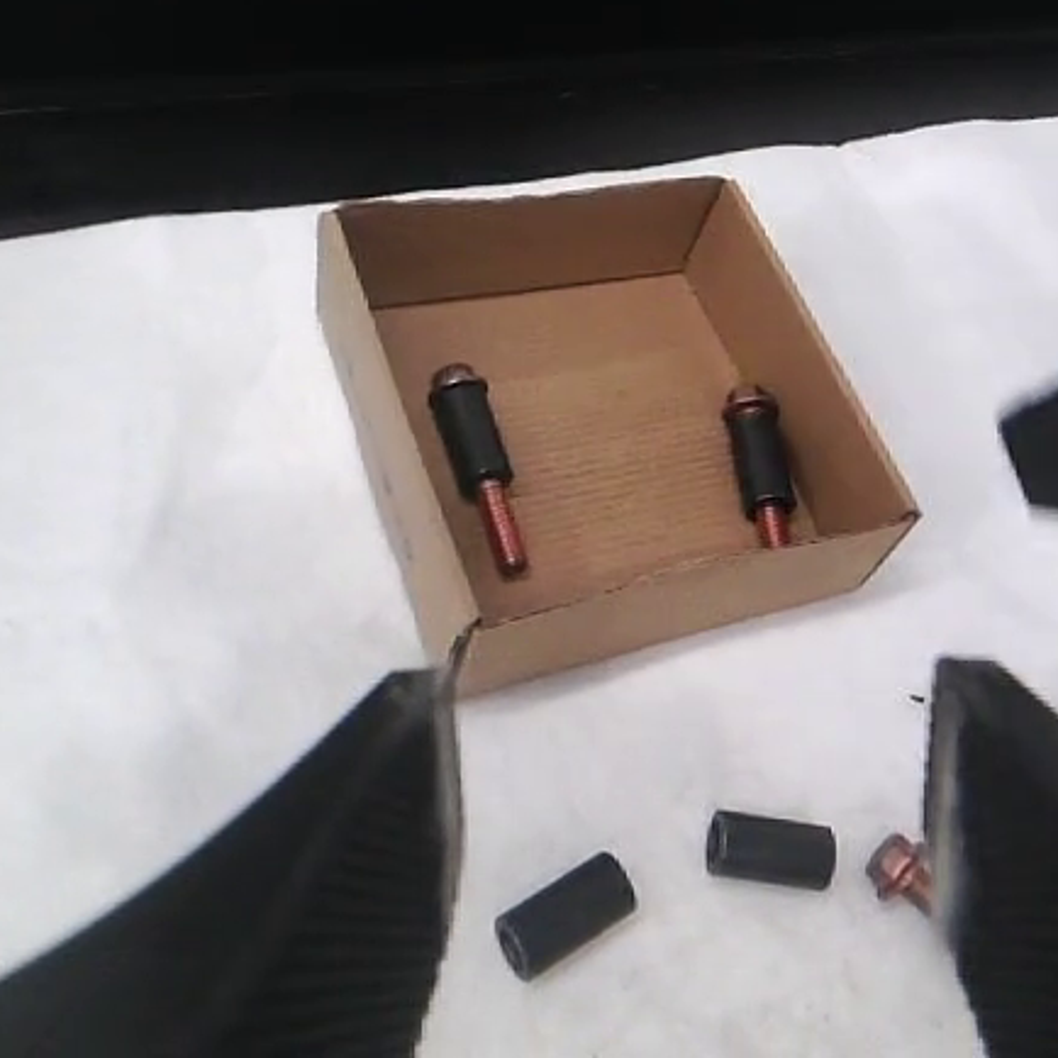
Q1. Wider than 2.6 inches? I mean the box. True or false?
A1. True.

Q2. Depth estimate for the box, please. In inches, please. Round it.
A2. 14

